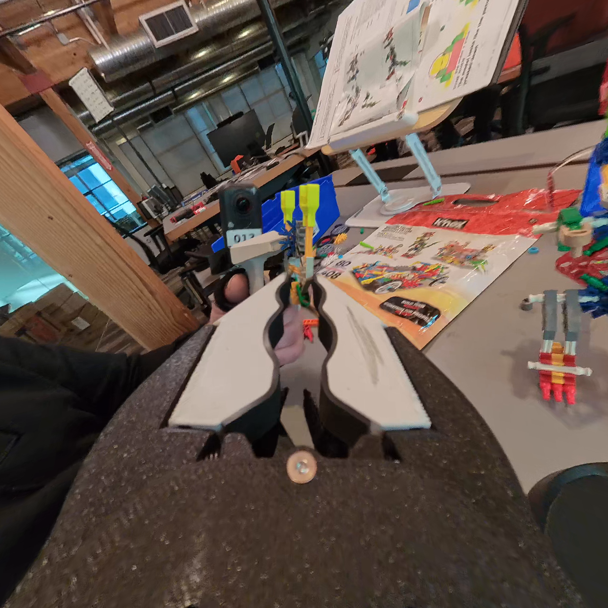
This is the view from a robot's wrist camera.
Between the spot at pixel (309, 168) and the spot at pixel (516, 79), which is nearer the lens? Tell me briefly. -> The spot at pixel (309, 168).
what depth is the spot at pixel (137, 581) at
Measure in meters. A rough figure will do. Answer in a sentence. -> That's 0.04 m.
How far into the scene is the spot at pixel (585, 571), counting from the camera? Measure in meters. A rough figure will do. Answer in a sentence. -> I'd say 0.08 m.
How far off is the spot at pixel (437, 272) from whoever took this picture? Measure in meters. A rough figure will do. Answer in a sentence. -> I'd say 0.34 m.
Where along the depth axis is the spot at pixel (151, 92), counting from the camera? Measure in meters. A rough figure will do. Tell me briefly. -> Estimated at 4.75 m.
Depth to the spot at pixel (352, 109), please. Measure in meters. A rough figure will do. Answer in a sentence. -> I'd say 0.49 m.
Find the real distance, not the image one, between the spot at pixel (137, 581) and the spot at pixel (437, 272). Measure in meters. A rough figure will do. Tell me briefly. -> approx 0.37 m
